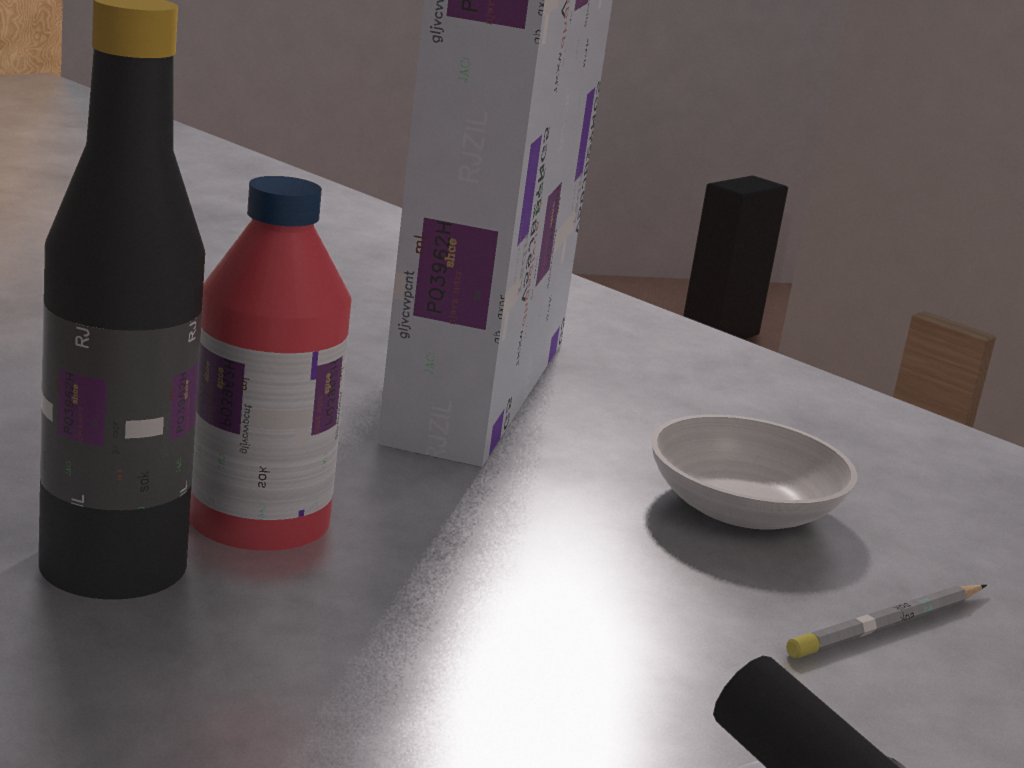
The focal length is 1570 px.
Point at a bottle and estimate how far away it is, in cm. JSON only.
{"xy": [121, 328], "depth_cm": 58.6}
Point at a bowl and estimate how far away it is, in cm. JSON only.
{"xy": [751, 470], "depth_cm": 81.4}
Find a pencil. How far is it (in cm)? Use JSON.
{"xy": [879, 620], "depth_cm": 68.1}
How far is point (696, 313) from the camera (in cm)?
370.6
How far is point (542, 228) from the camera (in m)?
0.821
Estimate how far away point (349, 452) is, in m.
0.787
